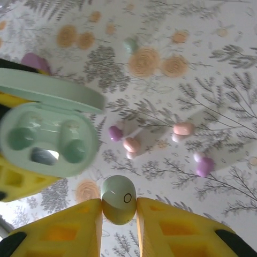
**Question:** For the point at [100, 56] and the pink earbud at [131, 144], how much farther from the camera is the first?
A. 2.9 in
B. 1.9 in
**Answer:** B

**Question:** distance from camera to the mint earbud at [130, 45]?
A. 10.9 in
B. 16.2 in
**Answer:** A

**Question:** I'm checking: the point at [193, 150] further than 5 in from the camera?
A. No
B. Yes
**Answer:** B

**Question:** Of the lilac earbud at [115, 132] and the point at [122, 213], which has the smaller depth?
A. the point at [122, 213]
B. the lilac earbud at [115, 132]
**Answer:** A

